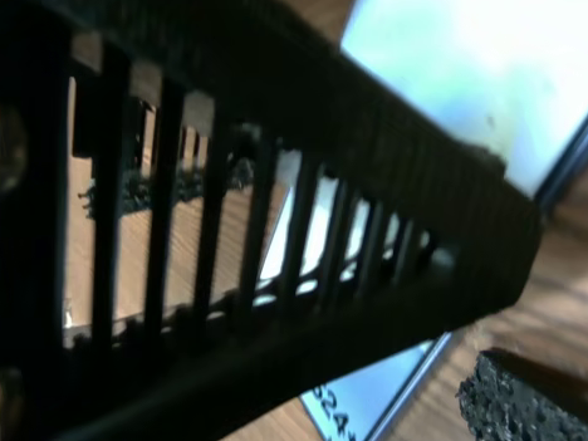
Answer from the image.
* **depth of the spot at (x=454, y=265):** 0.061 m
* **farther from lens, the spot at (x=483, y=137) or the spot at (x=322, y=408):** the spot at (x=322, y=408)
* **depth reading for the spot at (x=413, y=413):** 0.115 m
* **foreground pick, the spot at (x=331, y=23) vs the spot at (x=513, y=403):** the spot at (x=513, y=403)
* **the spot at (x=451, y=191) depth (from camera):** 0.056 m
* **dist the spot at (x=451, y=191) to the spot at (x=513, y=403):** 0.054 m
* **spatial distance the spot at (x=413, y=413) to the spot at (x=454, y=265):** 0.072 m
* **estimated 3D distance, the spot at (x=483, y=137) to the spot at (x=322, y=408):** 0.104 m
